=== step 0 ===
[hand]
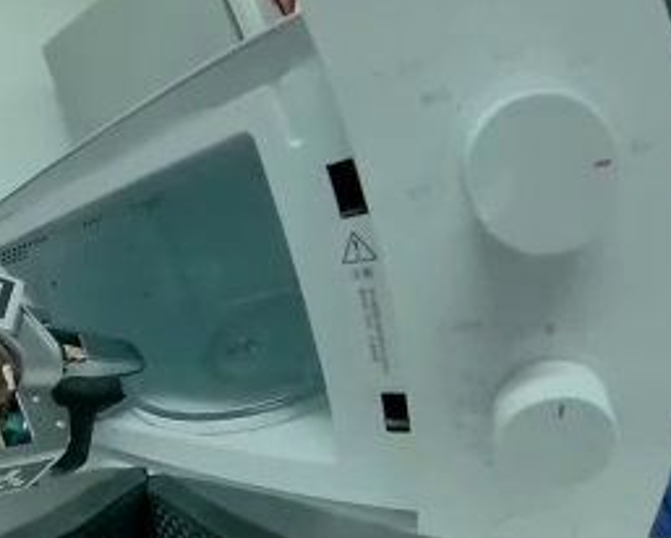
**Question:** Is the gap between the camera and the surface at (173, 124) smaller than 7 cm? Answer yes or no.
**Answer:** No

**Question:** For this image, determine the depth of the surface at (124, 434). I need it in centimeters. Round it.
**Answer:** ~27 cm

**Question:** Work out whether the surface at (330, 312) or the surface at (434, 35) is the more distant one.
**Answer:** The surface at (330, 312)

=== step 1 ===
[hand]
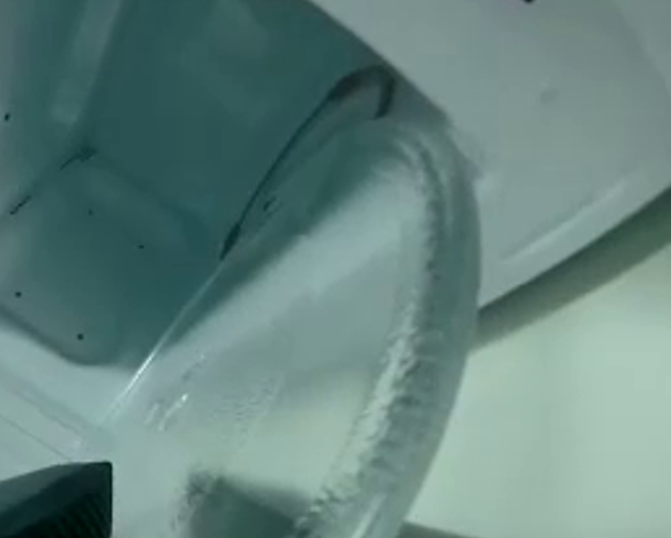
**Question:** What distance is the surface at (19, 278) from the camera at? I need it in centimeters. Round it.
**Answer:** ~25 cm

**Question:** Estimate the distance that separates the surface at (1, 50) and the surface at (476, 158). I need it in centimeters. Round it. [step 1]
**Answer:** ~26 cm

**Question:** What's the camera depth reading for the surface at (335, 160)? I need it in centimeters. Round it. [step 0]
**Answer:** ~16 cm

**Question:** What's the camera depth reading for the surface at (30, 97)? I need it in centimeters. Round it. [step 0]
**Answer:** ~80 cm

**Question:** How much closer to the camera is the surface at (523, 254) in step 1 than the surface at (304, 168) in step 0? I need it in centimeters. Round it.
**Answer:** 6 cm

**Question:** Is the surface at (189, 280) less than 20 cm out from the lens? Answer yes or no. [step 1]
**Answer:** No

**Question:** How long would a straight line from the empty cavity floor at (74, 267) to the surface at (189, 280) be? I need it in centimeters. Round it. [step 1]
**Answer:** ~12 cm

